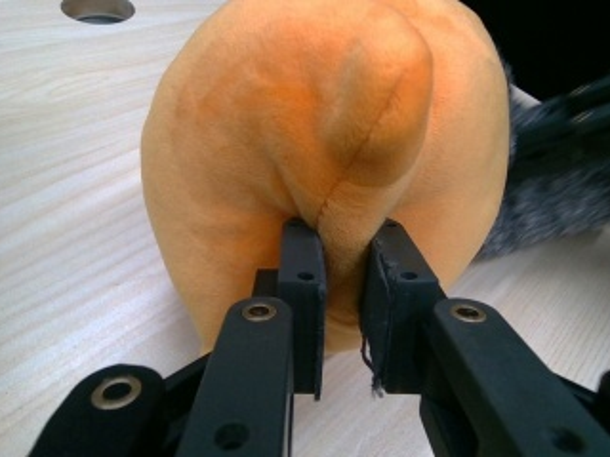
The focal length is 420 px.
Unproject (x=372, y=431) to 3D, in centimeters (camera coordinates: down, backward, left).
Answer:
(7.5, -15.3, -2.5)

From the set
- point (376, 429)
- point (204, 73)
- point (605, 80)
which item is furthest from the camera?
point (605, 80)

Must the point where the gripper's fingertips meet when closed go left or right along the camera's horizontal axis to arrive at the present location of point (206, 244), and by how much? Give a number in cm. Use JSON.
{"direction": "left", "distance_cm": 3.5}

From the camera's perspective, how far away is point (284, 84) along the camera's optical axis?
0.084 metres

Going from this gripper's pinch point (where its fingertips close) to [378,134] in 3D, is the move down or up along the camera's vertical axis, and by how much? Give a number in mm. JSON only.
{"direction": "up", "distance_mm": 25}

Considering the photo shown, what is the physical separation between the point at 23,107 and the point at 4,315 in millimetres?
126

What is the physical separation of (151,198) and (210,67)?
0.043m

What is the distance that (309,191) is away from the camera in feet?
0.293

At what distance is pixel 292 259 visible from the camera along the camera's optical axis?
8.4cm

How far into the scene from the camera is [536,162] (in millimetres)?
187

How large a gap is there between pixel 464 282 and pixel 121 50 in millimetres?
256

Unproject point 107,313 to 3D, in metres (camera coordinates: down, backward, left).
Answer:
(0.033, -0.160, 0.077)

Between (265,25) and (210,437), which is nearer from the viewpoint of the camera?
(210,437)

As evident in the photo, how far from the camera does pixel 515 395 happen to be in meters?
0.053

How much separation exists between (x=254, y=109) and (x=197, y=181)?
2.4cm

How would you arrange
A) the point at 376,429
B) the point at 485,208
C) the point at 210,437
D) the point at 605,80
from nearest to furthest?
1. the point at 210,437
2. the point at 485,208
3. the point at 376,429
4. the point at 605,80

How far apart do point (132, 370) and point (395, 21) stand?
7.6cm

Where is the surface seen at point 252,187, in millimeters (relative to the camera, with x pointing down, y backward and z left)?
(-9, -96, 12)

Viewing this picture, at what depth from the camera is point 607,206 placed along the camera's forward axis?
195 millimetres

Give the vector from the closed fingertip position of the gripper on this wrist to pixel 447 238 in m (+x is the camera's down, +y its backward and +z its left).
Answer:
(-0.005, -0.002, -0.031)

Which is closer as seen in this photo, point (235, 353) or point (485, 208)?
point (235, 353)

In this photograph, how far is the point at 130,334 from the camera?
6.16 inches

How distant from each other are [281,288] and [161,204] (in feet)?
0.169

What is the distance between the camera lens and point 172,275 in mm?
125

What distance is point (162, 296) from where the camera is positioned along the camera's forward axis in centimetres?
16.9

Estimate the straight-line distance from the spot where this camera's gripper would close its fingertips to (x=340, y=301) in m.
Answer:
0.015

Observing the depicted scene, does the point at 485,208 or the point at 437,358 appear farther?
the point at 485,208
